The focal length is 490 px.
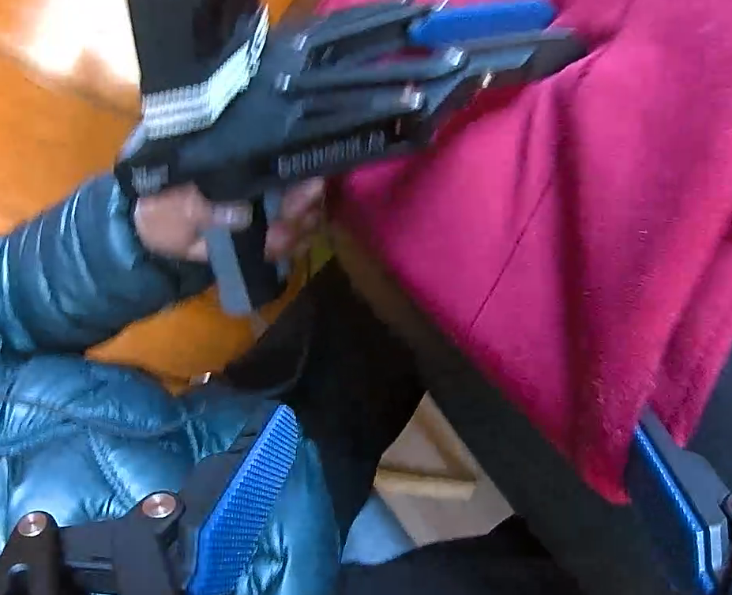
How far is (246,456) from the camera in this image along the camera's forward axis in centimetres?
9.6

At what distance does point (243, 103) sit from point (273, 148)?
0.030 meters

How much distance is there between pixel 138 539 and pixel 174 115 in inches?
4.64

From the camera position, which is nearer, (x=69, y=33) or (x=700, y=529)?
(x=700, y=529)

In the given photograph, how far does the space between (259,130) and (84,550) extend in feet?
0.404

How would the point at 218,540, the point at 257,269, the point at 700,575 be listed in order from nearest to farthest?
the point at 700,575
the point at 218,540
the point at 257,269

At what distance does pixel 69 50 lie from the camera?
0.878m

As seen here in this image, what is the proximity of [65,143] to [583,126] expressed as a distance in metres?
1.218

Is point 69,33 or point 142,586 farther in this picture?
point 69,33

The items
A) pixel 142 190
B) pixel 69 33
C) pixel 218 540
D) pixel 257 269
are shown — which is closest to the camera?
pixel 218 540

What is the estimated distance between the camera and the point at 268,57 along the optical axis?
0.174 meters

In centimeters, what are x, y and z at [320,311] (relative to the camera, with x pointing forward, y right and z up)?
(37.2, -3.5, -1.1)

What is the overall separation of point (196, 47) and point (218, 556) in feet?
0.422

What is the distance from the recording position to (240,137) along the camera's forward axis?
5.68 inches

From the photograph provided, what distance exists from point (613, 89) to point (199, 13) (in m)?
0.122

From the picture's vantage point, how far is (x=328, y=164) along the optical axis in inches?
5.76

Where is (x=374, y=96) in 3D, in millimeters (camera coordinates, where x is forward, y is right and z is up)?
(139, 1, 61)

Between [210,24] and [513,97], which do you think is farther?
[513,97]

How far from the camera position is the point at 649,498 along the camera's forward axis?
7.9 centimetres

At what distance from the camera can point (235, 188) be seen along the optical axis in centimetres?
15.5

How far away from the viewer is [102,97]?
96.9 cm

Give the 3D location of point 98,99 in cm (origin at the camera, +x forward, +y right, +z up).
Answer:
(96.7, -66.2, 45.1)

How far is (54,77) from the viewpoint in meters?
0.891
